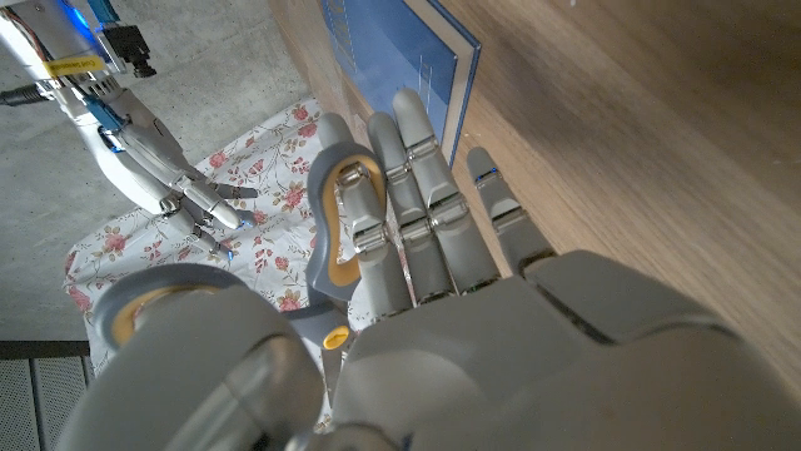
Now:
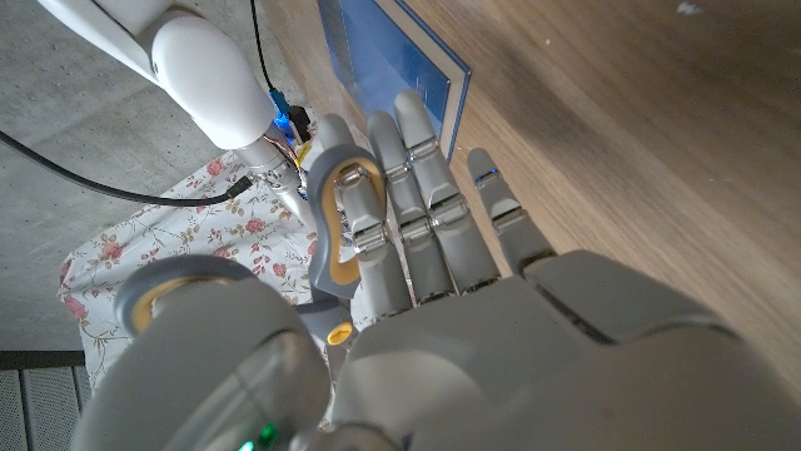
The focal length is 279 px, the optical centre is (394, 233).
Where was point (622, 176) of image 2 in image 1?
[658, 160]
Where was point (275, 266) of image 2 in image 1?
[278, 259]
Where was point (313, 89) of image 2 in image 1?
[316, 79]
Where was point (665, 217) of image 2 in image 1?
[709, 208]
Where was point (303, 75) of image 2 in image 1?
[305, 64]
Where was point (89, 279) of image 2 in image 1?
[93, 271]
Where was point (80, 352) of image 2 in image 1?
[86, 343]
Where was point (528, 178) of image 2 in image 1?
[544, 166]
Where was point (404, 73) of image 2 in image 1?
[407, 51]
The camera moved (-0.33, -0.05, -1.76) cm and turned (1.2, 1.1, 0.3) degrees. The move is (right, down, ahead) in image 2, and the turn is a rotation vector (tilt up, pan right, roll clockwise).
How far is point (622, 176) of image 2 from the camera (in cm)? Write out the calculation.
Same point in image 1: (658, 160)
Lens distortion: small
Without the rotation = (658, 160) rotated by (-1.2, -1.1, -0.3) degrees = (646, 166)
Parallax in x = 646 − 622 = 24 px
Pixels from centre = 646 − 394 = 252 px
Depth = (focal length × move right − pixels from centre × move ahead) / parallax = (279 × (-0.33) − 252 × (-1.76)) / 24 = (-92.07 − (-443.52)) / 24 = 351.45 / 24 = 14.6 cm
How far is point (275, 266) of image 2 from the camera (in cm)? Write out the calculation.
Same point in image 1: (278, 259)
Lens distortion: small
Without the rotation = (278, 259) rotated by (-1.2, -1.1, -0.3) degrees = (272, 266)
Parallax in x = 272 − 275 = -3 px, too small to triangulate
Depth ≈ 79.7 cm
